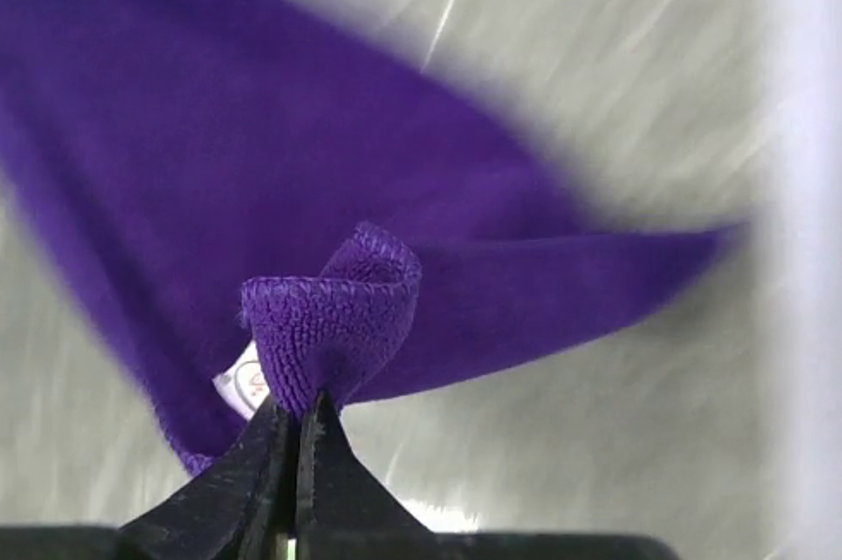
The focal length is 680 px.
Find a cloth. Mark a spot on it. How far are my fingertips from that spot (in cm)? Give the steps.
Where the fingertips would meet: at (299, 407), depth ≈ 14.9 cm
Cloth: at (232, 173), depth ≈ 38.3 cm
Forward = object depth - fingertip depth = 38.3 - 14.9 = 23.4 cm
Right of the fingertips ≈ -4.7 cm
Down from the fingertips ≈ -10.4 cm
Total distance = sqrt(forward^2 + right^2 + down^2) = sqrt(23.4^2 + (-4.7)^2 + (-10.4)^2) = 26.0 cm
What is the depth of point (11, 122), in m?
0.449
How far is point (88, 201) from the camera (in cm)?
41.2
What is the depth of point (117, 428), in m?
0.414
